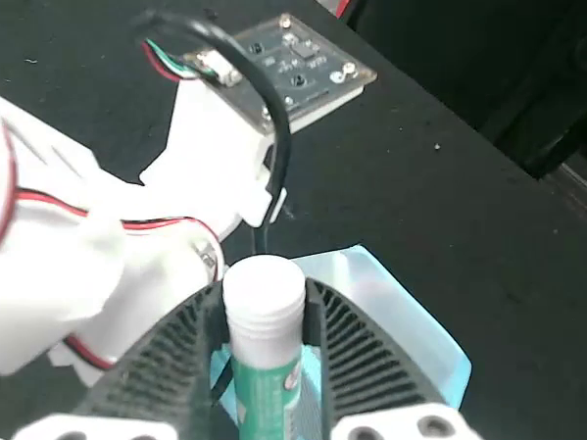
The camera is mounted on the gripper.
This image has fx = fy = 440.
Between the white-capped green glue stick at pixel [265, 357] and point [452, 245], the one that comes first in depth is the white-capped green glue stick at pixel [265, 357].
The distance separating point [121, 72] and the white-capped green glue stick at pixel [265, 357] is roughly 15.7 inches.
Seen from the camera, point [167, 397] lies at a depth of 3.3 inches.
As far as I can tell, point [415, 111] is 18.4 inches from the camera.
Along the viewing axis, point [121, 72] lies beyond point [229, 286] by 12.5 inches.
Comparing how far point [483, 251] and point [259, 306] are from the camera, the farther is point [483, 251].
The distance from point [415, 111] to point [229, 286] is 15.8 inches.
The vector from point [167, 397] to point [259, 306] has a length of 1.4 inches.
